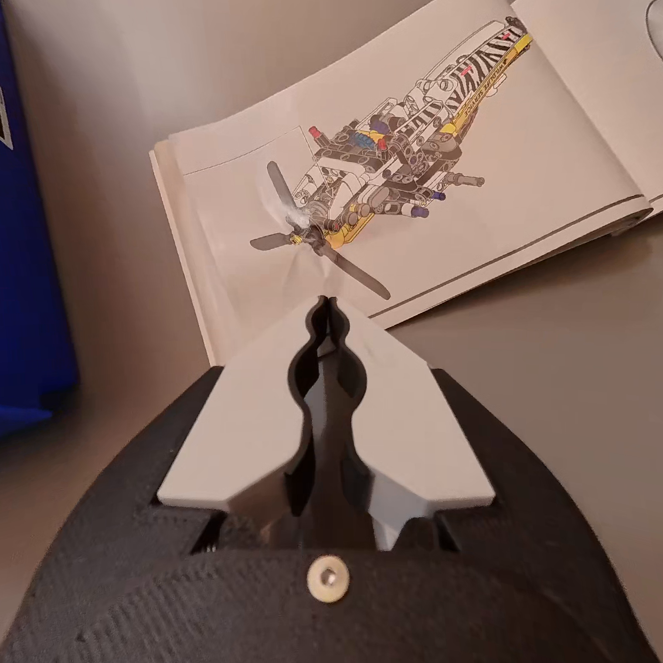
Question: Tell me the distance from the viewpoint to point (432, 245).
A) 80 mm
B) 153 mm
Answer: B

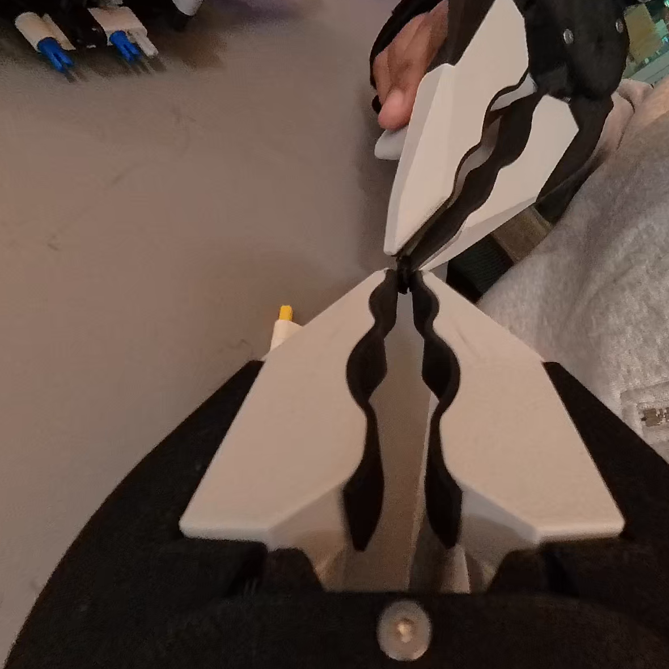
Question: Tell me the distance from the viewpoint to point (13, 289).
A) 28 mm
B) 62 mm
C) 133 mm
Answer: C

